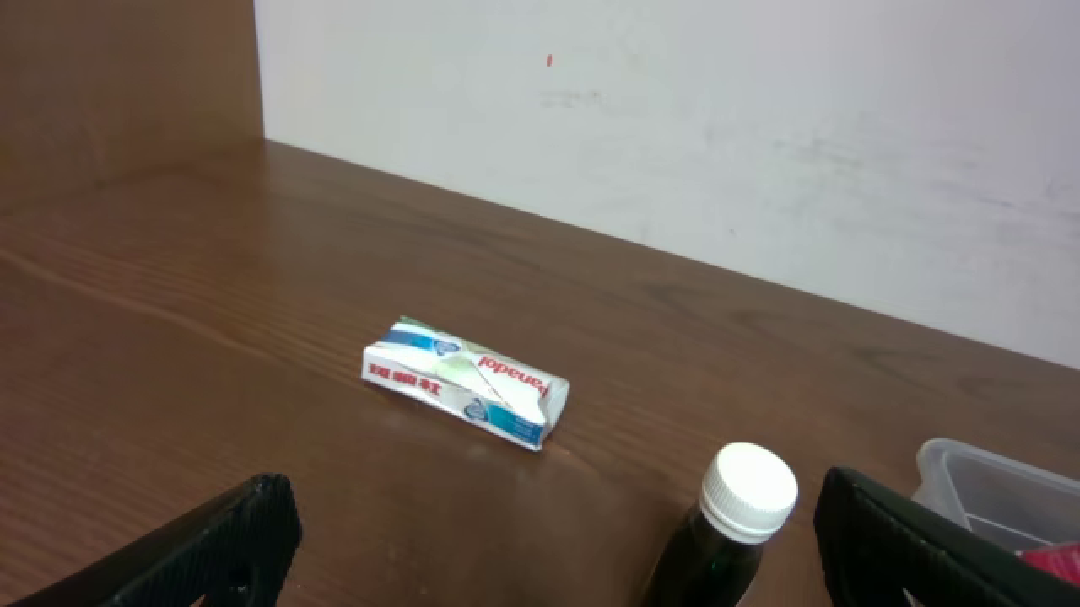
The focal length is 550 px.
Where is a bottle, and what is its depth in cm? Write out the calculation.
Position in the image: (706, 565)
Edge pixels: (687, 518), (759, 557)
Size in pixels = √((759 − 687)² + (557 − 518)²) = 82 px
Actual size ≈ 2.7 cm
Depth = focal length × actual size ÷ size in pixels = 550 × 2.7 ÷ 82 = 18.1 cm
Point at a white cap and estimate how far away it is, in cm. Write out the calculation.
Position in the image: (748, 486)
Edge pixels: (727, 534), (769, 451)
Size in pixels = √((769 − 727)² + (534 − 451)²) = 93 px
Actual size ≈ 3.3 cm
Depth = focal length × actual size ÷ size in pixels = 550 × 3.3 ÷ 93 = 19.5 cm
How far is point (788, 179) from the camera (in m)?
0.535
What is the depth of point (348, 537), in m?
0.263
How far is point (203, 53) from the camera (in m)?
0.571
